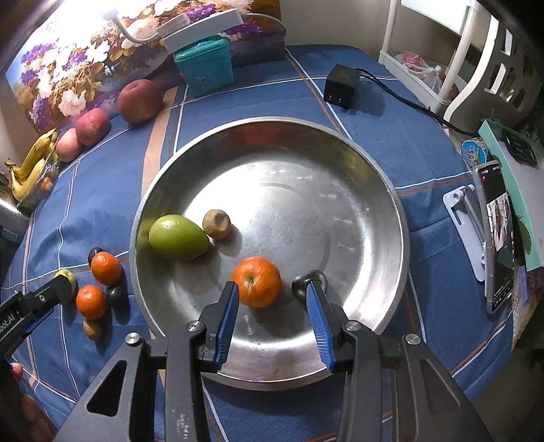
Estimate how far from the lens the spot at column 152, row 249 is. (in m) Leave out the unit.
0.167

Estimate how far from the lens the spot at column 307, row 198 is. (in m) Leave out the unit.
0.190

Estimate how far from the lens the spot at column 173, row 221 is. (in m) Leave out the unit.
0.159

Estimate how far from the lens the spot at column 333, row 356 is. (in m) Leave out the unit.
0.064

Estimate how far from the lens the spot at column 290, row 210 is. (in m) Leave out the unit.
0.188

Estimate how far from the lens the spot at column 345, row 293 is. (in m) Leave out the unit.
0.158

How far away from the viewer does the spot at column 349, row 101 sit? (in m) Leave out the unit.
0.219

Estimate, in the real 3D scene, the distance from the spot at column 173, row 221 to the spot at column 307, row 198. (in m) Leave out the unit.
0.120

